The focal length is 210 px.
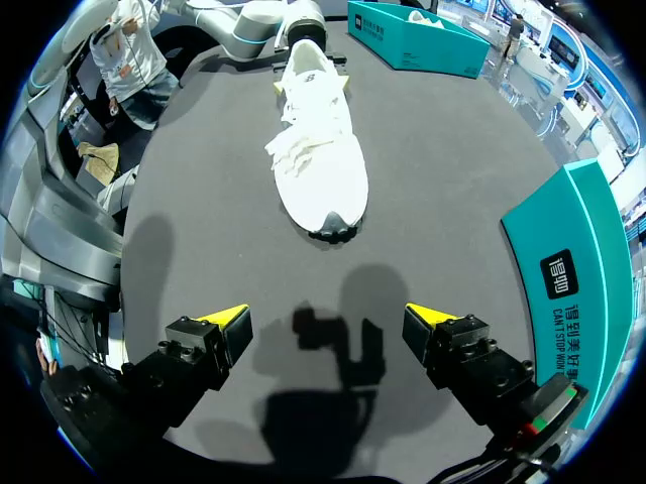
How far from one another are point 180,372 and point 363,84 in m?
0.483

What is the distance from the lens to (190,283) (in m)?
0.226

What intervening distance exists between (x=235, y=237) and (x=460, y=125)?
0.423m

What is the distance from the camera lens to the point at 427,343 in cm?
8.1

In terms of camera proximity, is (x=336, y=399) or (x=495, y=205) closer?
(x=336, y=399)

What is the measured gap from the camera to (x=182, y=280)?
0.227 meters

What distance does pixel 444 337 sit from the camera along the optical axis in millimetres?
69

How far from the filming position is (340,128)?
0.677 feet

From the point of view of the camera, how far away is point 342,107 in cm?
21.2

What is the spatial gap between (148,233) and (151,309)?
0.398 feet

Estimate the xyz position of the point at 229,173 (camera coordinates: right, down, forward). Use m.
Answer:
(-0.144, -0.086, 0.283)

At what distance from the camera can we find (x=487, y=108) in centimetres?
33.8

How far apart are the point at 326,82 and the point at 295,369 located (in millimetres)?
329

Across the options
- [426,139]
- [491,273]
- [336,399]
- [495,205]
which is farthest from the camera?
[426,139]

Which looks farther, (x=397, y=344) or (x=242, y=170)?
(x=242, y=170)

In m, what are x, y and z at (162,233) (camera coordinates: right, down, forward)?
(-0.251, 0.002, 0.254)

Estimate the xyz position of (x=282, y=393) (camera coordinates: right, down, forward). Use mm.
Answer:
(-49, 174, 178)

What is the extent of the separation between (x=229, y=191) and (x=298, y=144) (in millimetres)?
130

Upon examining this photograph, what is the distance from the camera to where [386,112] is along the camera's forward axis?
31.9cm

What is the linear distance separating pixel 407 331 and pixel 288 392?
0.530ft

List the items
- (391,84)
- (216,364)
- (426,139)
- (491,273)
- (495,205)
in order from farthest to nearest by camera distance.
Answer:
(391,84) > (426,139) > (495,205) > (491,273) > (216,364)

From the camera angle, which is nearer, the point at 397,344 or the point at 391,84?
the point at 397,344

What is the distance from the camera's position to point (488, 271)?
0.700 ft
